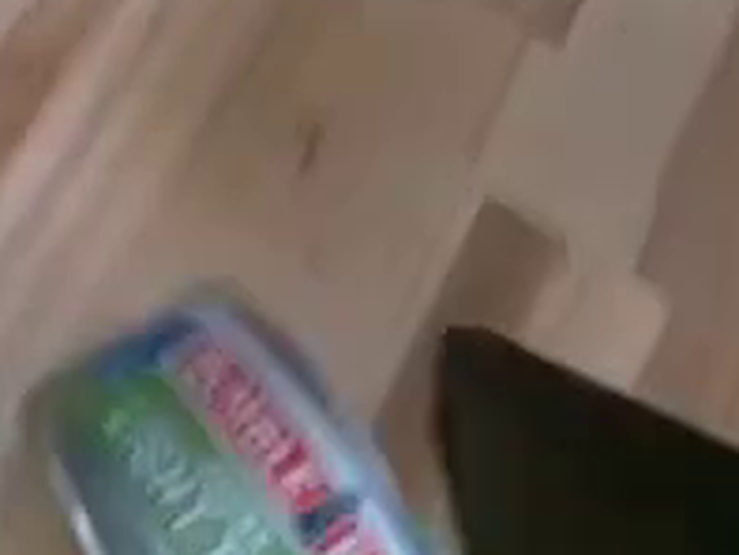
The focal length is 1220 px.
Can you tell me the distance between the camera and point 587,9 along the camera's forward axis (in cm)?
28.2

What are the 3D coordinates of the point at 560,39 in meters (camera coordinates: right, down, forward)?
(0.040, -0.053, 0.278)

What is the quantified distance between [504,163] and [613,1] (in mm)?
49

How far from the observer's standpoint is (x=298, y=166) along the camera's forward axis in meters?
0.25

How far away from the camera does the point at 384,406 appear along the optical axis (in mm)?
246

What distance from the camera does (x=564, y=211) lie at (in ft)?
0.88

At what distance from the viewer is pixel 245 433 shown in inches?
6.56

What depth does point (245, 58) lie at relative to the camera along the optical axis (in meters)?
0.26

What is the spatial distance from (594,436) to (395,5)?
0.20 meters

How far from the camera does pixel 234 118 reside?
0.25m

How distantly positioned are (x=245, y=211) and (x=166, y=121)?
25 mm

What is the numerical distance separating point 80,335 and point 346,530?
0.288 ft

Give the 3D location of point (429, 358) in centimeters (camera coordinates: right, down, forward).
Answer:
(1.0, 1.6, 25.1)

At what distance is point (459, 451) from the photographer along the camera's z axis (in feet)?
0.34

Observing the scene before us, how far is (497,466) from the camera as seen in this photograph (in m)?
0.10

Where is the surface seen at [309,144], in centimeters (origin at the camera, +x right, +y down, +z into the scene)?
(-1.3, -2.8, 25.5)
